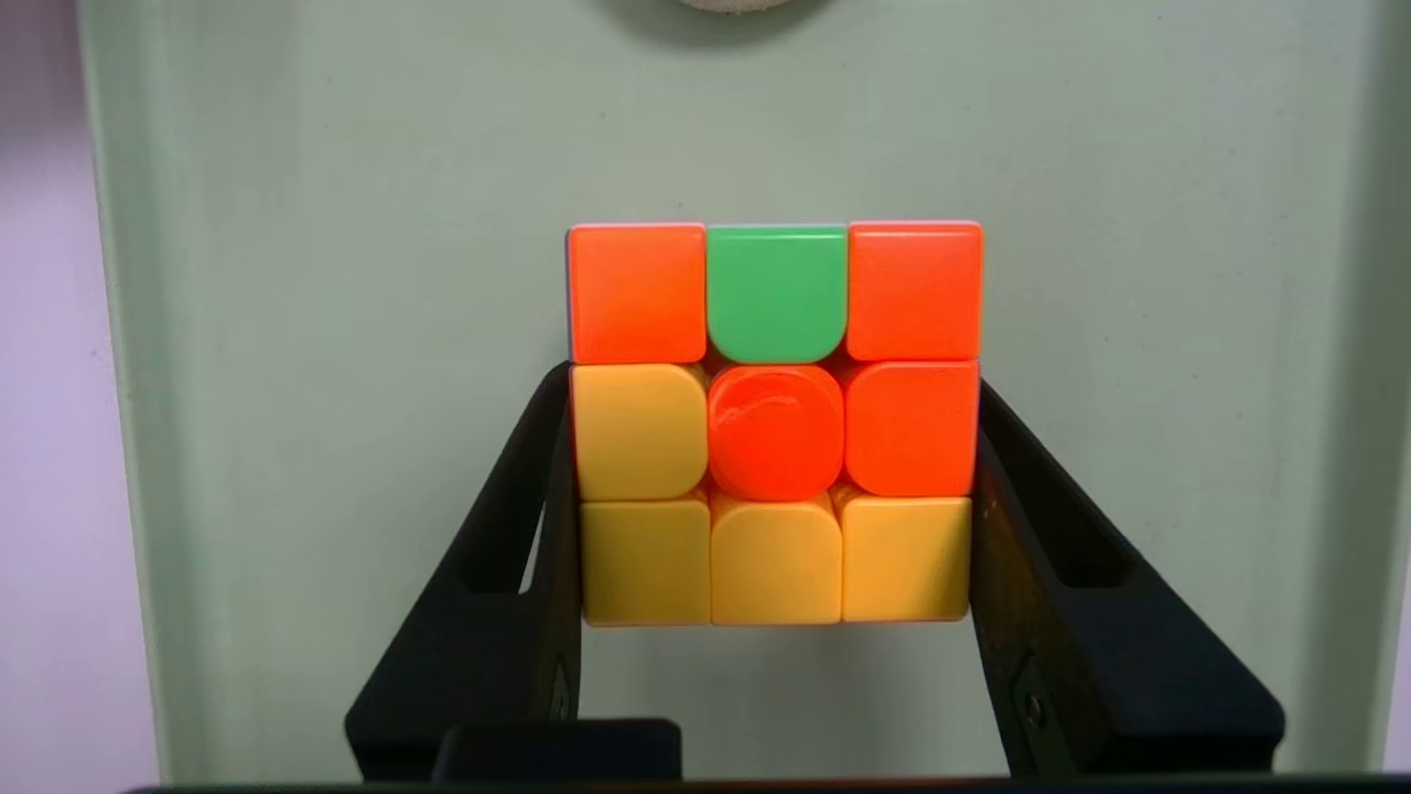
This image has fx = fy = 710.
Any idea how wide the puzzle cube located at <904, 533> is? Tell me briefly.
Looks like 1.9 cm.
